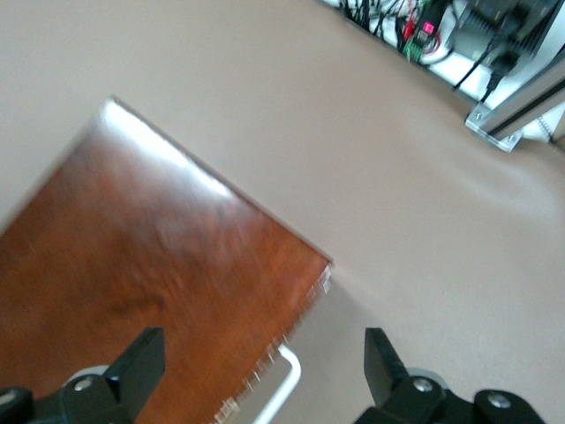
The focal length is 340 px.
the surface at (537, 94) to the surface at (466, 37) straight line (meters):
0.187
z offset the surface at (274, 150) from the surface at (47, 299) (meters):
0.234
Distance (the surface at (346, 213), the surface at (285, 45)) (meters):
0.292
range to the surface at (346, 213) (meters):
0.508
